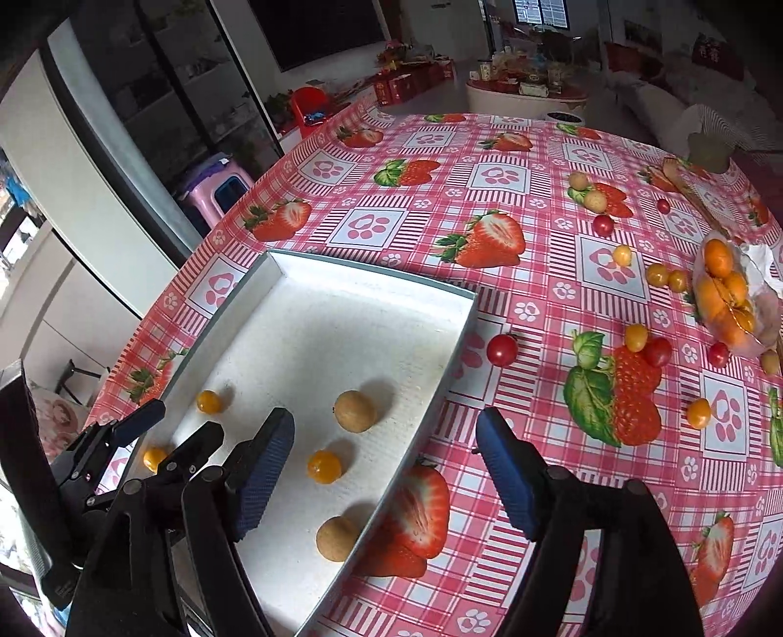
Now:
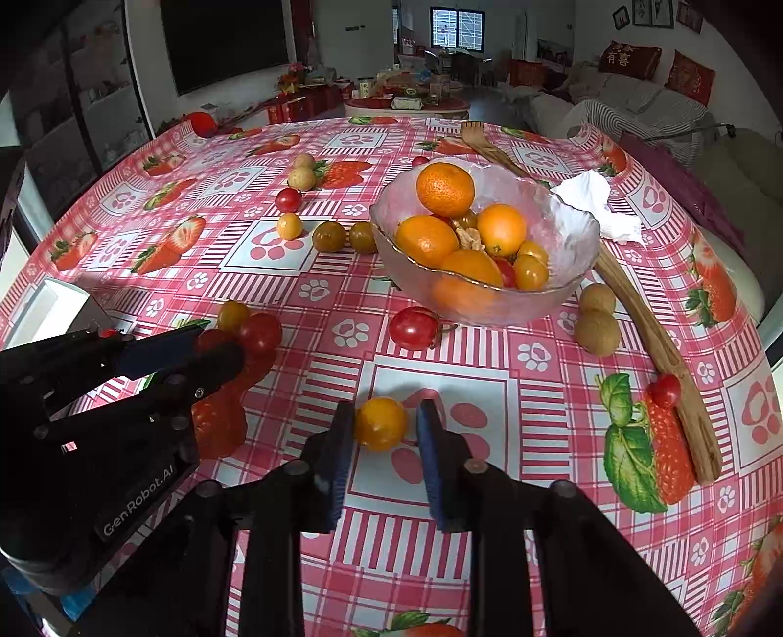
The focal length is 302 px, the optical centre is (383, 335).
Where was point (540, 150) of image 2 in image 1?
[709, 188]
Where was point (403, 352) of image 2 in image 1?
[710, 367]
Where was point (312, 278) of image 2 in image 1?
[656, 307]
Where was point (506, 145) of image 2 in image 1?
[690, 182]
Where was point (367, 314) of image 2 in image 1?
[692, 341]
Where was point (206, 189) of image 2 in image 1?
[472, 179]
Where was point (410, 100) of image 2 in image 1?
[536, 87]
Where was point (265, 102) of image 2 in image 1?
[370, 79]
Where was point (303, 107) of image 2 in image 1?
[409, 84]
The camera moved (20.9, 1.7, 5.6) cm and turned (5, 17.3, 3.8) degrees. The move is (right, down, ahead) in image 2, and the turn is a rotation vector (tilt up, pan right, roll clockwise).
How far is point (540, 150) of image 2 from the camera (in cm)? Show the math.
Same point in image 1: (709, 188)
Lens distortion: too large to triangulate
Depth: about 33.1 cm
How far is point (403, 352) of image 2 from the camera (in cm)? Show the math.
Same point in image 1: (710, 367)
Lens distortion: too large to triangulate
Depth: about 14.7 cm
